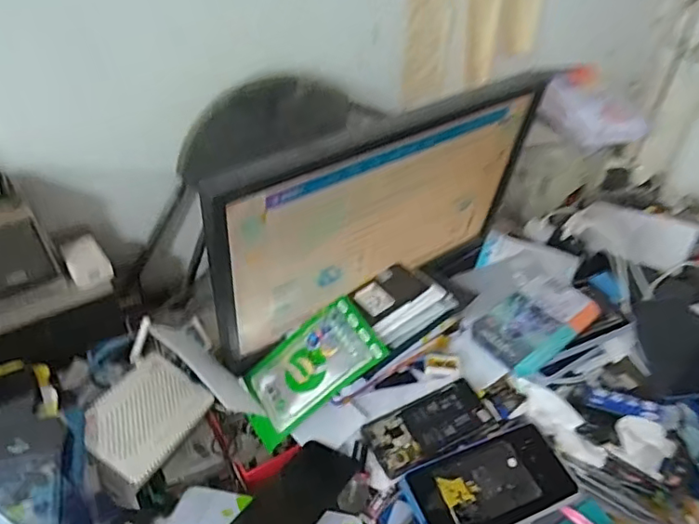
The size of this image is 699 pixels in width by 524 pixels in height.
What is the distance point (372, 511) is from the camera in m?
0.620

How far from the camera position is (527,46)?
0.925 metres

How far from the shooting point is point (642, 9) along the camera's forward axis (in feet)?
3.481

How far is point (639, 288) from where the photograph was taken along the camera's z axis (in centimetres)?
80.7

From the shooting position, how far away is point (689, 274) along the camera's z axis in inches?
35.07

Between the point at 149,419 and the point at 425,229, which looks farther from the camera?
the point at 425,229

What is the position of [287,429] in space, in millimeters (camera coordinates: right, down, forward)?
(-70, 190, 626)

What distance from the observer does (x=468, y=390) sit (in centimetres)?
72.3

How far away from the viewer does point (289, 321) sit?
2.242 ft

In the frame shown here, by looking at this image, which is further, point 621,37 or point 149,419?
point 621,37

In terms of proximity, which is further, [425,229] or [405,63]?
[405,63]

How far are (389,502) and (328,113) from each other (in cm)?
48.8

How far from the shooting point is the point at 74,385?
659 mm

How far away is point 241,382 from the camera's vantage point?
2.197 ft

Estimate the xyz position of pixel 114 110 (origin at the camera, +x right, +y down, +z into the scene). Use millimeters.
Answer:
(-451, -292, 1071)

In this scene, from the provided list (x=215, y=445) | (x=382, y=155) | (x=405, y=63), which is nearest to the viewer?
(x=382, y=155)

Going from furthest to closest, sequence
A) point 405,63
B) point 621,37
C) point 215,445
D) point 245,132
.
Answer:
1. point 621,37
2. point 405,63
3. point 245,132
4. point 215,445

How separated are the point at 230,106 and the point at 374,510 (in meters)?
0.510

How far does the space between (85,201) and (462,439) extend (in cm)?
55.4

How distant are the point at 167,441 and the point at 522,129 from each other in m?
0.560

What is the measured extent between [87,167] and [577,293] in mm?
918

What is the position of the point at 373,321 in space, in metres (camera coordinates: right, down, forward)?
(0.030, 0.074, 0.685)

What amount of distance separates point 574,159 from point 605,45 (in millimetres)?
417
